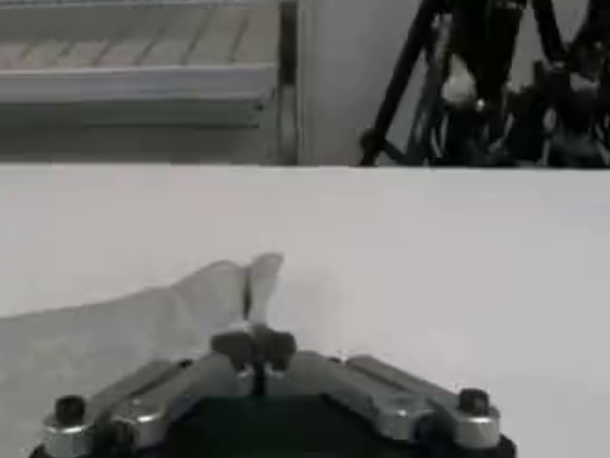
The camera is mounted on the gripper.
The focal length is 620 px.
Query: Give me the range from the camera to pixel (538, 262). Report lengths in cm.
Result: 27.9 centimetres.
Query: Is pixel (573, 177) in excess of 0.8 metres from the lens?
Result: No.
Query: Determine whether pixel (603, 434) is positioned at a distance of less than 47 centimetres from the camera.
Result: Yes.
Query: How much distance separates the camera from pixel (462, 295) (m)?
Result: 0.259 metres.
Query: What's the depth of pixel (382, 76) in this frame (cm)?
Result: 113.7 centimetres.
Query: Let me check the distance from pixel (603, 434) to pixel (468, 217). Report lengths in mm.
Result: 130 millimetres.
